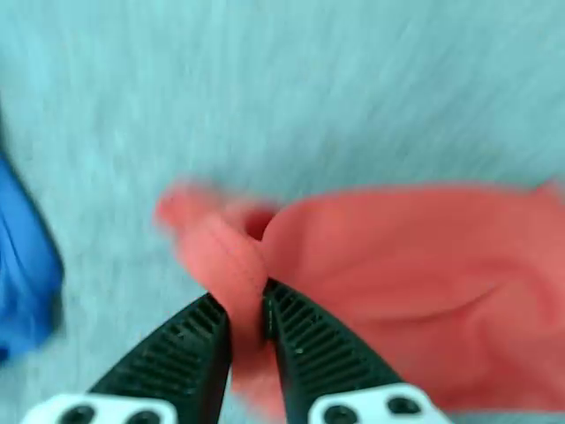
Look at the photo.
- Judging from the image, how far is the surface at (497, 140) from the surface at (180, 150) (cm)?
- Roughly 17.4cm.
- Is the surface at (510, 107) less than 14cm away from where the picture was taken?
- Nope.
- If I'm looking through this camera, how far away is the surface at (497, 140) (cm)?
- Roughly 22.3cm.
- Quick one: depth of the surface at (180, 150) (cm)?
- Roughly 21.5cm.
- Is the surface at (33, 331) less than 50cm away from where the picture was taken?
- Yep.
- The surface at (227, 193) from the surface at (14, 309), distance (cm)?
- Roughly 11.9cm.
